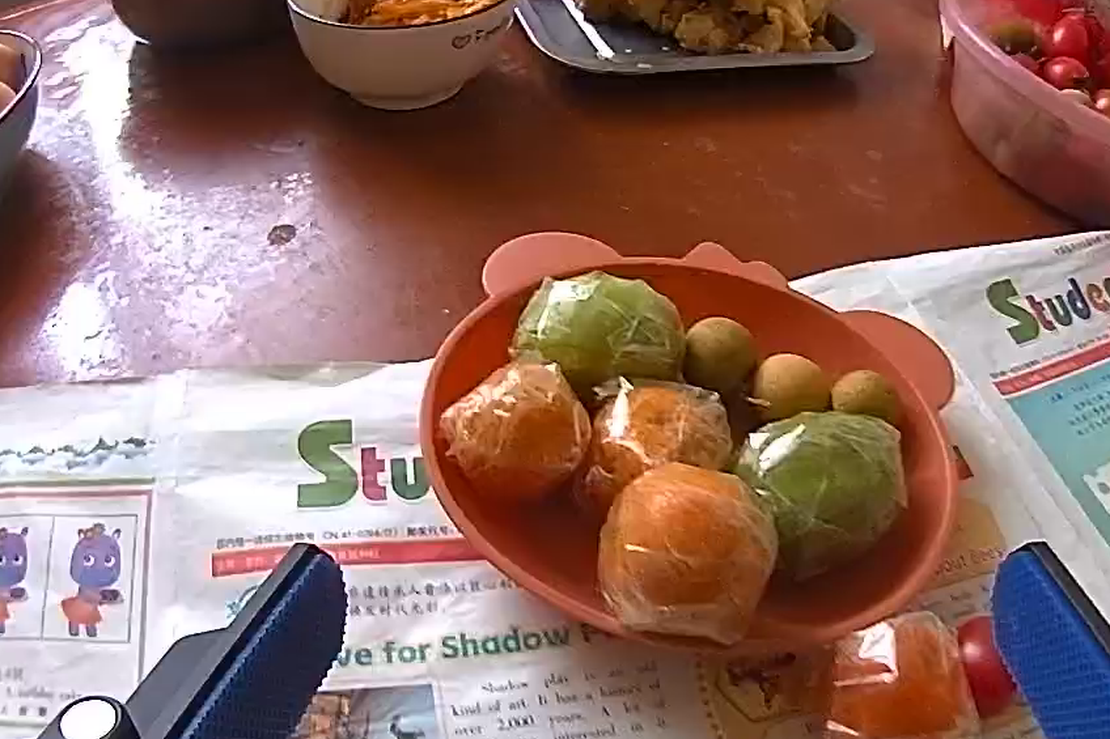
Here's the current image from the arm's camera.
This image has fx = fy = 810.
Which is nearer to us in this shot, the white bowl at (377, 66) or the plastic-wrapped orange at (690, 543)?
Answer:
plastic-wrapped orange
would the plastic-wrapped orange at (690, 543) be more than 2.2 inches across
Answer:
No.
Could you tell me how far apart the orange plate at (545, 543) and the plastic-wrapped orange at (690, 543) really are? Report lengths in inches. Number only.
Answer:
2
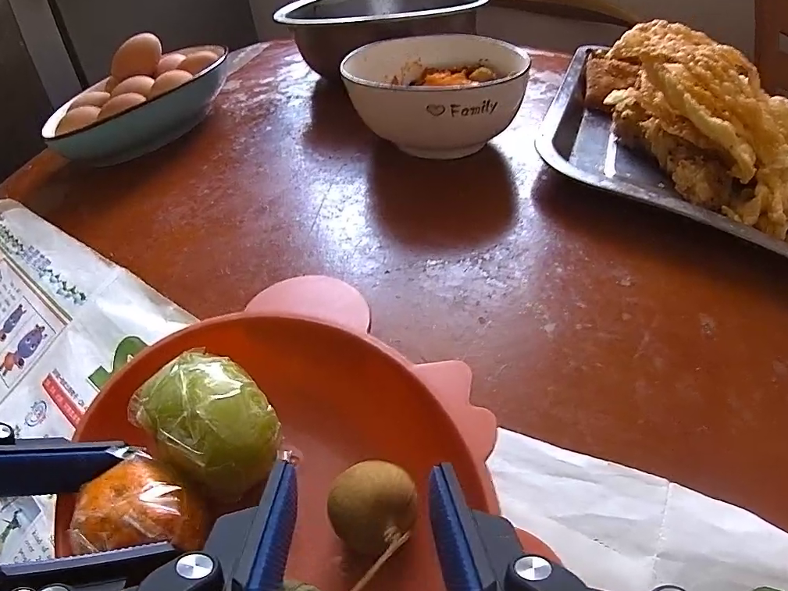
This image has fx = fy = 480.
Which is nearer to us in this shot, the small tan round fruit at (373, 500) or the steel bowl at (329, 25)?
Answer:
small tan round fruit
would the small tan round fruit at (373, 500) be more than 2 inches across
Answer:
No.
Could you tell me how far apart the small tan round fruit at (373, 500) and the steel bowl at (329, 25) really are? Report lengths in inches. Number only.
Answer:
13
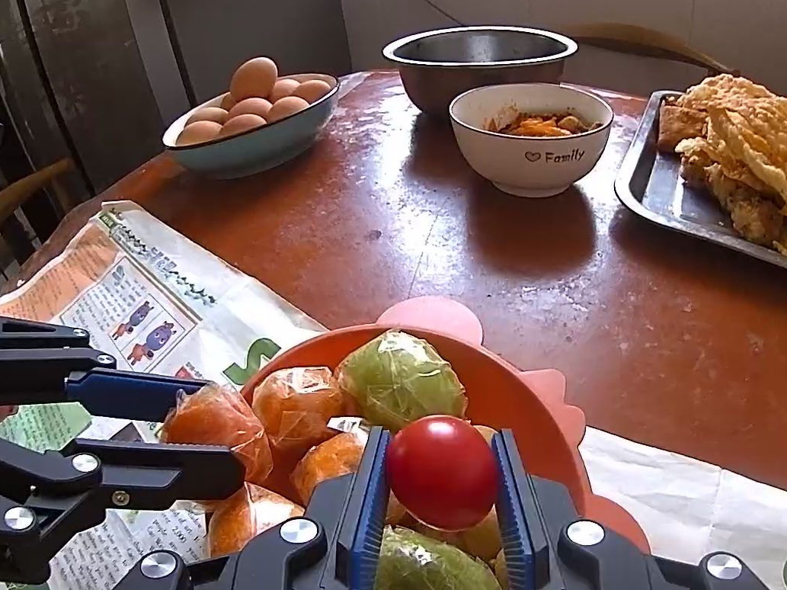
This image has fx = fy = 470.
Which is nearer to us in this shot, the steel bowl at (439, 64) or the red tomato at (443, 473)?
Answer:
red tomato
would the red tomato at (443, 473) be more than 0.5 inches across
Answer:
Yes.
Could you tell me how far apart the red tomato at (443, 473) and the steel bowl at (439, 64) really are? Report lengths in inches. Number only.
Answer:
14
